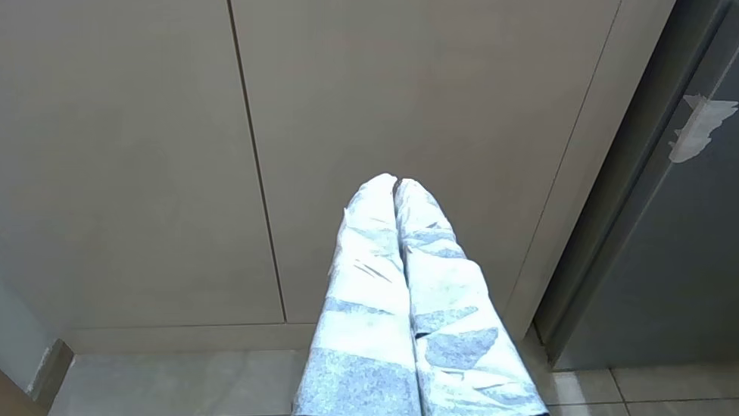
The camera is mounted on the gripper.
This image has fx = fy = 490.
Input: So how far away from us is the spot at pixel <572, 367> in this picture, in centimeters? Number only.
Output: 109.3
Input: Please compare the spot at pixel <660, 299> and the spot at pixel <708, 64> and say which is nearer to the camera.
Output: spot at pixel <708, 64>
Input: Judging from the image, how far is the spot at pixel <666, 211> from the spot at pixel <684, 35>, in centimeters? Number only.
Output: 24.8
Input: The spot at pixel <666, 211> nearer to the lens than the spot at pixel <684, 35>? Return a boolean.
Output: False
